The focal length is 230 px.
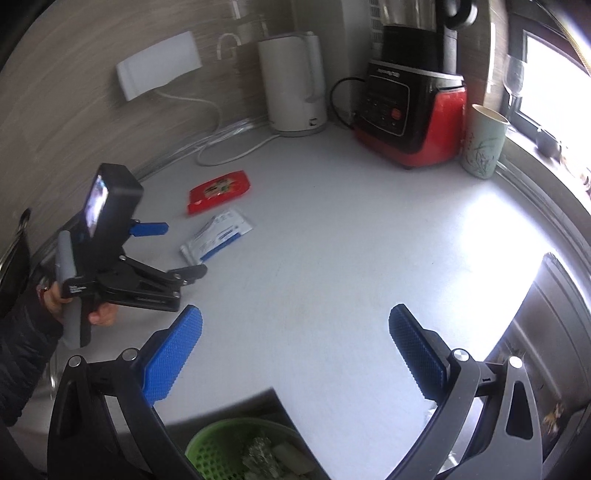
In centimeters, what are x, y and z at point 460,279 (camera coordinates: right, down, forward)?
(20.4, 4.5, 22.4)

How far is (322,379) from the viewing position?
7.37 inches

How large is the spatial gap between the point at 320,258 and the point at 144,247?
0.980ft

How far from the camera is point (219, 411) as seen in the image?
174 millimetres

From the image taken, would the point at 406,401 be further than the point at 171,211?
No

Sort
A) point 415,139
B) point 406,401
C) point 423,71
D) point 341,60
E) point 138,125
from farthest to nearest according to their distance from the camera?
point 138,125, point 341,60, point 415,139, point 423,71, point 406,401

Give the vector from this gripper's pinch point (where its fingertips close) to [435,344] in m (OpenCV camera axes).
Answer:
(0.053, 0.002, -0.060)

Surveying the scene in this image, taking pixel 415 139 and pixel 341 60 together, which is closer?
pixel 415 139

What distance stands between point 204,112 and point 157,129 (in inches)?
5.09

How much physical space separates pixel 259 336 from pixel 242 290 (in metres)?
0.062

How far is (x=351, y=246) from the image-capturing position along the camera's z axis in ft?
0.918

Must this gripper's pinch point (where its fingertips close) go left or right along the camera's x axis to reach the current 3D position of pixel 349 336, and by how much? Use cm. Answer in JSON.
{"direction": "right", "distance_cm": 5.3}

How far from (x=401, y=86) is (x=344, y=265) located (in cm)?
31.1

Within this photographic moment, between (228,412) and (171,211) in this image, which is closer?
(228,412)

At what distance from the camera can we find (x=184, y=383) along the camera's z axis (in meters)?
0.193

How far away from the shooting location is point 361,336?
20.8cm

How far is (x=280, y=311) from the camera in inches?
9.40

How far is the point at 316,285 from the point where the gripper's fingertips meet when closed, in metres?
0.127

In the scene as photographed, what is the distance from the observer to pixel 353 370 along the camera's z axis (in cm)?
18.8

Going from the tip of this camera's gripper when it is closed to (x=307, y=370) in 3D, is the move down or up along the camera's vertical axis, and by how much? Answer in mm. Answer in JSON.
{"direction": "down", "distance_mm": 86}

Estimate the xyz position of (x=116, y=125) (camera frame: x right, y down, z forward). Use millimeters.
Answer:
(-442, -291, 376)

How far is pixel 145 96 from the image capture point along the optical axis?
37.2 centimetres

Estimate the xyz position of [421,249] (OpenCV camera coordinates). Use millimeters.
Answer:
(163, 8, 262)

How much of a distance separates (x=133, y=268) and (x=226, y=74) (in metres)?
0.521

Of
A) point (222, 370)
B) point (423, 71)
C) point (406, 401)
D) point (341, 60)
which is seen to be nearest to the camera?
point (406, 401)

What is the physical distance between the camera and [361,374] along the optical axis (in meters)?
0.184

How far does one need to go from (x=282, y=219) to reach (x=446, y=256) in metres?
0.233
